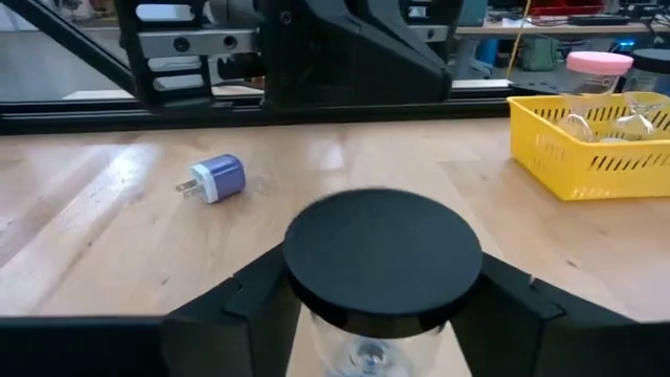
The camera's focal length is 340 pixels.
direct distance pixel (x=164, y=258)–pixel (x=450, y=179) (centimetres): 24.0
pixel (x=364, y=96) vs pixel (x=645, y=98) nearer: pixel (x=364, y=96)
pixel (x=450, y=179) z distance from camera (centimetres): 30.8
